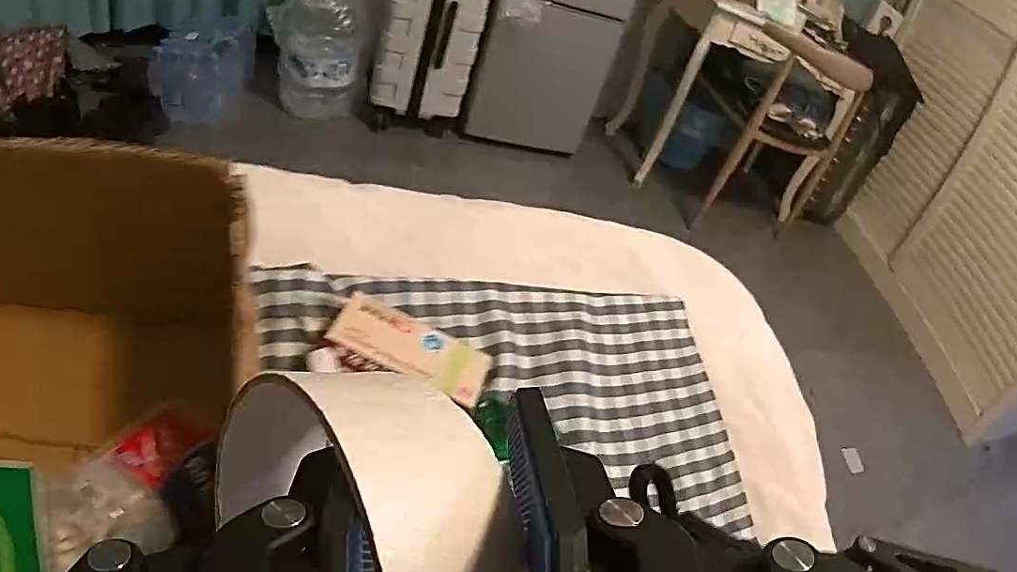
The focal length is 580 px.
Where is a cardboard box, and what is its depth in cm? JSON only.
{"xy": [373, 329], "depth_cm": 36.0}
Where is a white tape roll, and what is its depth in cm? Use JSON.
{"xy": [430, 486], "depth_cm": 8.8}
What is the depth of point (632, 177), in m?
1.865
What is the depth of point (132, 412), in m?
0.302
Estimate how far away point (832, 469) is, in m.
1.133
